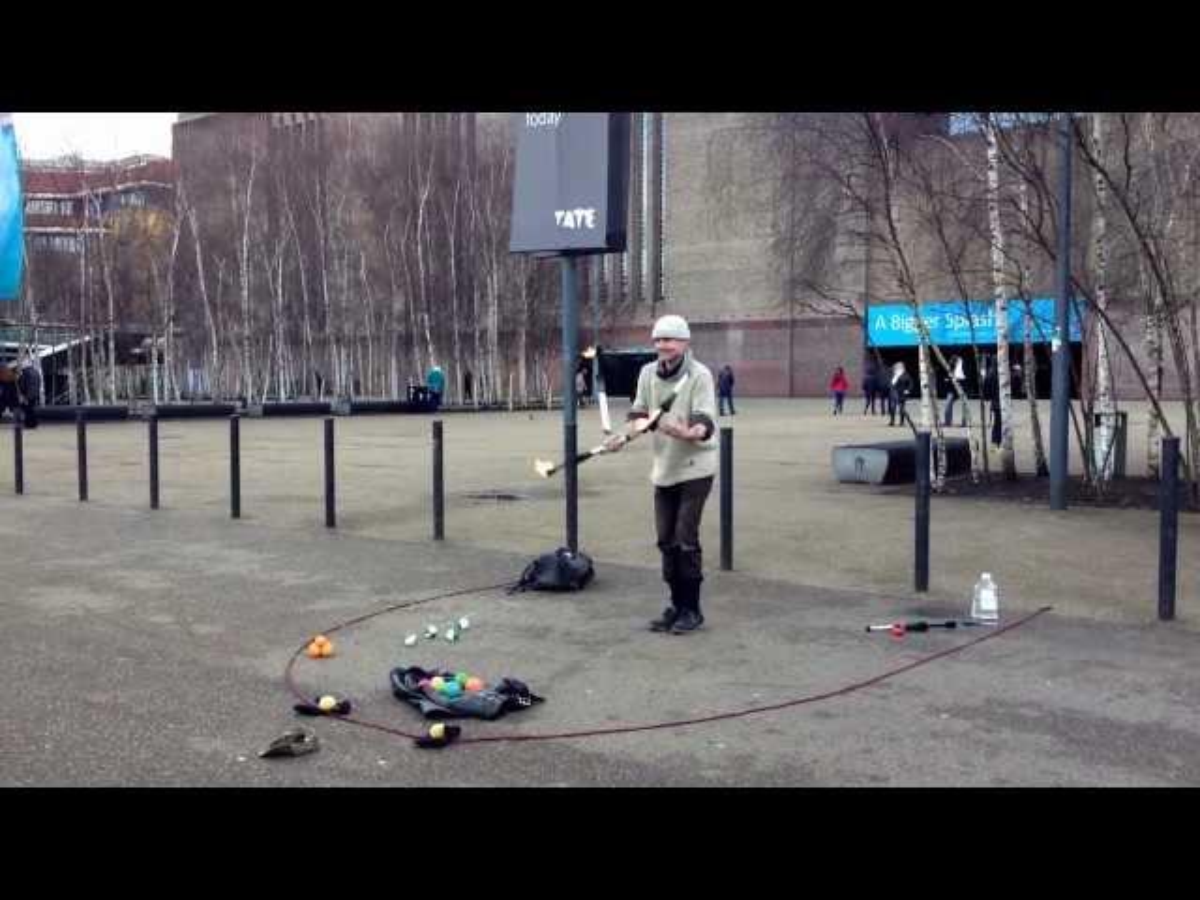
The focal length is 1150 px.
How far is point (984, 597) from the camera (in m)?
7.008
